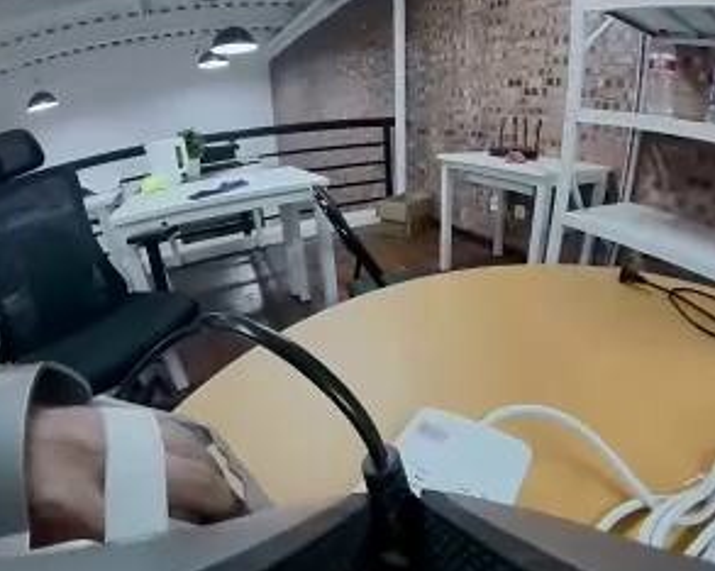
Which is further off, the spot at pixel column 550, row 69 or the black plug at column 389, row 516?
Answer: spot at pixel column 550, row 69
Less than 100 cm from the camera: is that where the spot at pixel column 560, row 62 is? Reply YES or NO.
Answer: NO.
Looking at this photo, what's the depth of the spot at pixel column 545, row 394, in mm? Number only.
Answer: 310
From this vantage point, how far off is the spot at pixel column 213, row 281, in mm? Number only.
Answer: 2623
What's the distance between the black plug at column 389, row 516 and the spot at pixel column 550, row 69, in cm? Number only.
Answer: 250.9
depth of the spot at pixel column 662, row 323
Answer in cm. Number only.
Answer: 39.2
